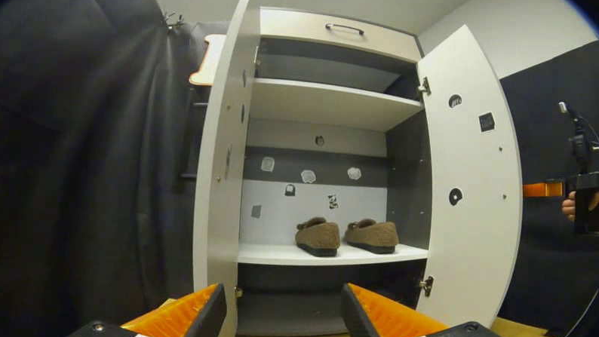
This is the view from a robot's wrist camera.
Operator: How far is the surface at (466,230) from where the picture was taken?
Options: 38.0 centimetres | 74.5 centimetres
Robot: 38.0 centimetres
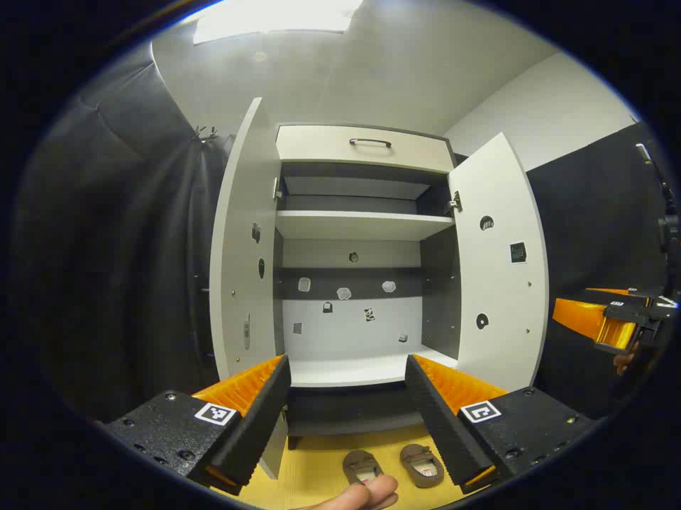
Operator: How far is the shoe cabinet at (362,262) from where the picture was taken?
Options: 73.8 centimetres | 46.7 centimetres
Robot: 73.8 centimetres
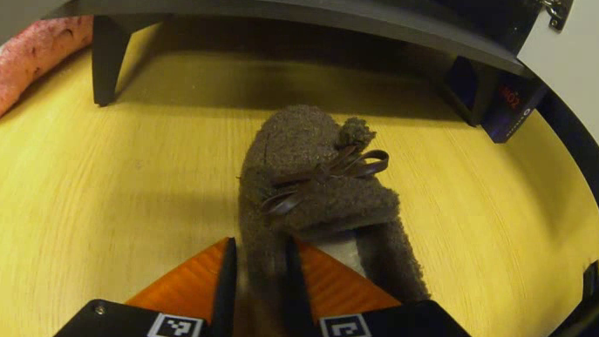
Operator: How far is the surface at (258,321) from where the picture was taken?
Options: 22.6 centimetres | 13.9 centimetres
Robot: 13.9 centimetres
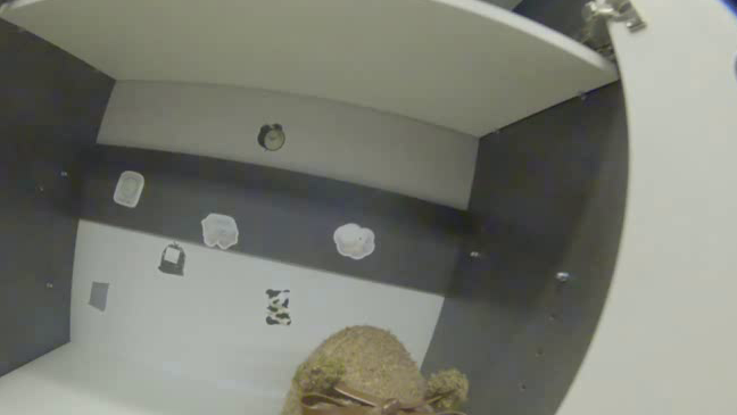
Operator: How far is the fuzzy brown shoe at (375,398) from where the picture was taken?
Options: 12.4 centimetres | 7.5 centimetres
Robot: 12.4 centimetres
